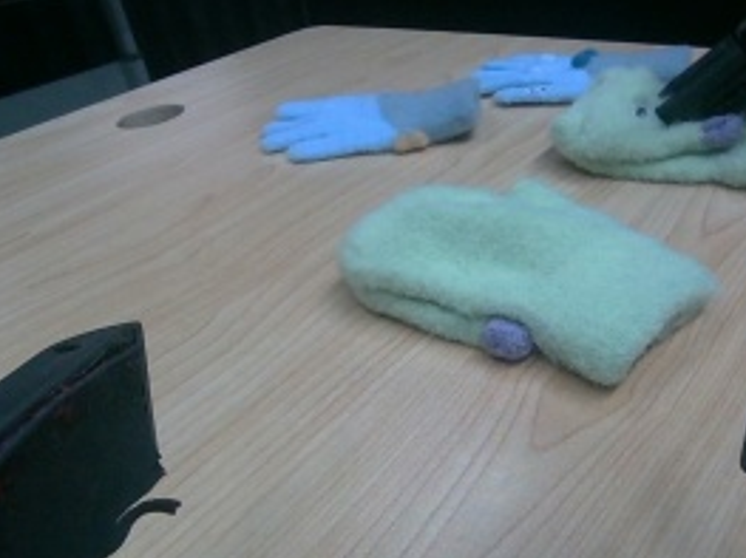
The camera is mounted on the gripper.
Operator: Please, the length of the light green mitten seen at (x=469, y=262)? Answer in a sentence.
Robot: In real life, the light green mitten seen at (x=469, y=262) is about 10.9 cm long.
